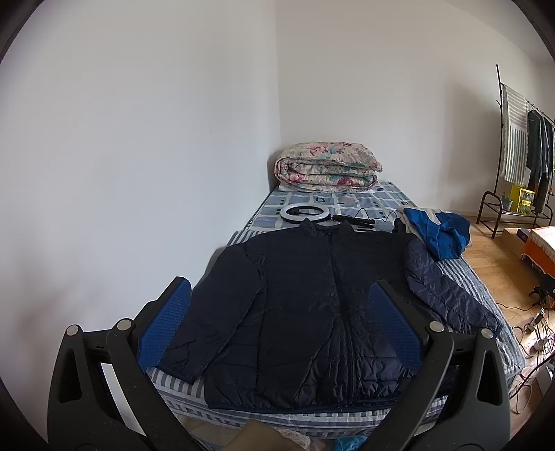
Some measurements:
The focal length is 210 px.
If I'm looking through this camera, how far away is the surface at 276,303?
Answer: Approximately 0.52 m.
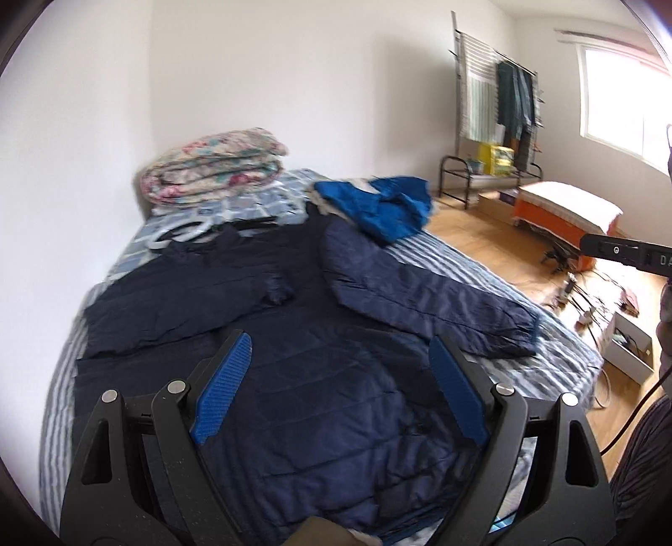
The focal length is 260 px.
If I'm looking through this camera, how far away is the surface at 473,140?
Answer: Approximately 1.67 m.
